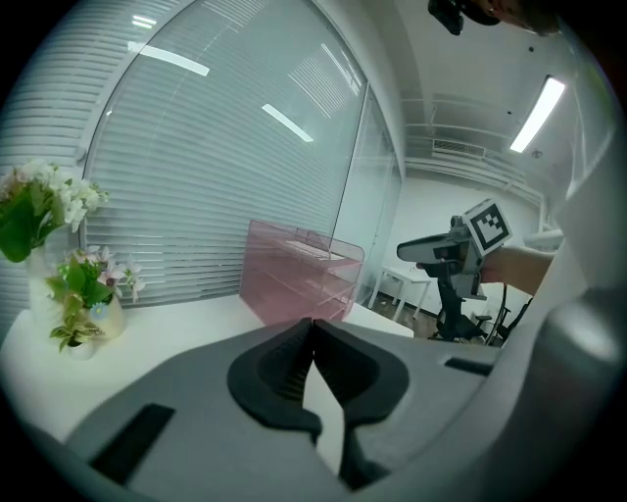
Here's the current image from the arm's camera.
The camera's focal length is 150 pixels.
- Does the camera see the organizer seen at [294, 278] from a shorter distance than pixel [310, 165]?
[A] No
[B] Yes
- B
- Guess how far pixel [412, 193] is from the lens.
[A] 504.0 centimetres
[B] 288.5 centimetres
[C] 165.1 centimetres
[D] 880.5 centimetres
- B
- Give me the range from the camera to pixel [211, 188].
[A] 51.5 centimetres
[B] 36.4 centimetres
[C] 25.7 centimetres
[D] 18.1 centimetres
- B
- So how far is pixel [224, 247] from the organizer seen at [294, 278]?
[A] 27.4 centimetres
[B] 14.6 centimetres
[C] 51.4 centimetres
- A
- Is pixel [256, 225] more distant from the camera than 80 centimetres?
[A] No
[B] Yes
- A
